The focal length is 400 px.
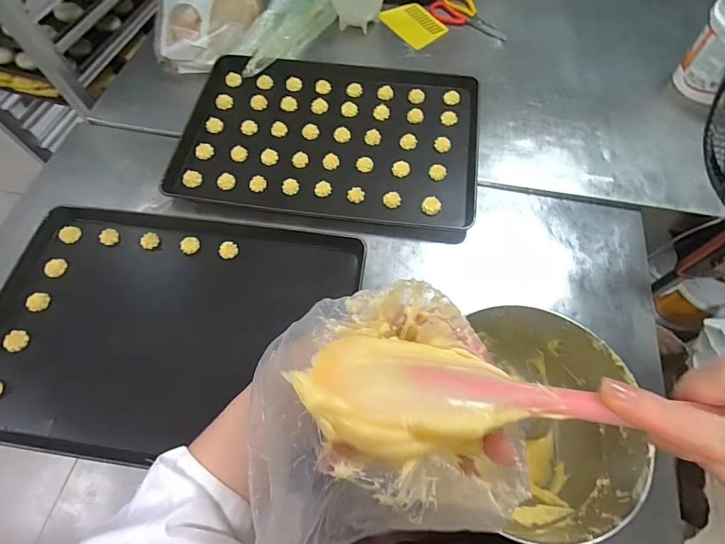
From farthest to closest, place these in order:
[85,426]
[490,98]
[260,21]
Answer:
1. [260,21]
2. [490,98]
3. [85,426]

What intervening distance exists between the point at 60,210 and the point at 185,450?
666mm

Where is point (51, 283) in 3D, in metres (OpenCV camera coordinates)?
(-0.545, 0.021, 0.700)

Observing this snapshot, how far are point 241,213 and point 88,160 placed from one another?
0.40m

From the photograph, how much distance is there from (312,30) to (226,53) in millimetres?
223

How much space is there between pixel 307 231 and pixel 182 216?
0.24 m

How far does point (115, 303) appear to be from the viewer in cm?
68.7

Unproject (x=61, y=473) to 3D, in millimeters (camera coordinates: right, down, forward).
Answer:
(-945, 633, 1252)

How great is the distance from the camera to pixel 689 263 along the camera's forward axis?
2.605ft

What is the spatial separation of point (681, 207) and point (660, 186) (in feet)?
0.18

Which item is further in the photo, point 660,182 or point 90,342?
point 660,182

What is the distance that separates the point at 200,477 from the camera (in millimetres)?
287

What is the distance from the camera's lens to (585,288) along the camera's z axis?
2.238 ft

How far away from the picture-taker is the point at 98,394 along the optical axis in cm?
62.8

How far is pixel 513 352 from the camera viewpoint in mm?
553

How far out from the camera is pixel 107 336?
26.21 inches

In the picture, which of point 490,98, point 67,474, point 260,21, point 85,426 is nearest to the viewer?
point 85,426

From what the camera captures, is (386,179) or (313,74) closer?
(386,179)

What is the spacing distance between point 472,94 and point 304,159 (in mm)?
389

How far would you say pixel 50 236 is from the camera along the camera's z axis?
0.73 metres

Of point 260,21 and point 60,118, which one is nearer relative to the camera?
point 260,21

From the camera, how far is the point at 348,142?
832 mm

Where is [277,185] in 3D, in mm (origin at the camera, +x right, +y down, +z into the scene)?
(-169, -171, 791)
